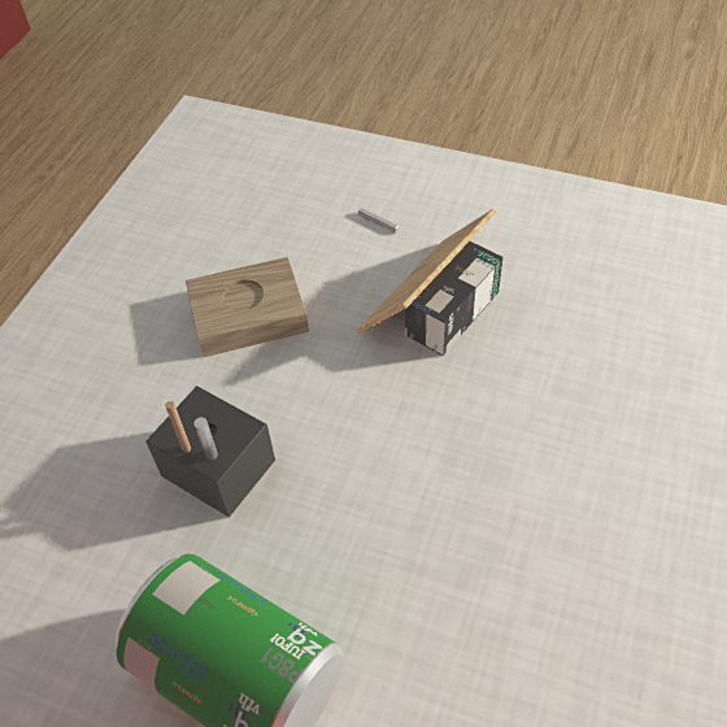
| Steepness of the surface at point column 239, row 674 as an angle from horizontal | 18° |
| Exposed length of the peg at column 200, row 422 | 3.8 cm |
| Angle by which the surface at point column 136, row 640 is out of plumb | 47° |
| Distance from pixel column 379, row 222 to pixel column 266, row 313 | 14.4 cm |
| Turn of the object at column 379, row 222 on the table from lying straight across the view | 37° |
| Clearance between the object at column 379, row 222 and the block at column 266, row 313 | 8.6 cm |
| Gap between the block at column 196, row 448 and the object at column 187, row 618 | 4.8 cm |
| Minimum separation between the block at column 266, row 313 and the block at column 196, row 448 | 6.1 cm |
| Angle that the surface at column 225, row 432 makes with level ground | 0° |
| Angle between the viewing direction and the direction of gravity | 37° |
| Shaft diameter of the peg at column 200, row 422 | 0.8 cm |
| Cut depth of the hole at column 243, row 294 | 0.3 cm |
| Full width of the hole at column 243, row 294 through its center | 3.2 cm |
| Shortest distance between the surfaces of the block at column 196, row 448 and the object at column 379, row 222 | 23.3 cm |
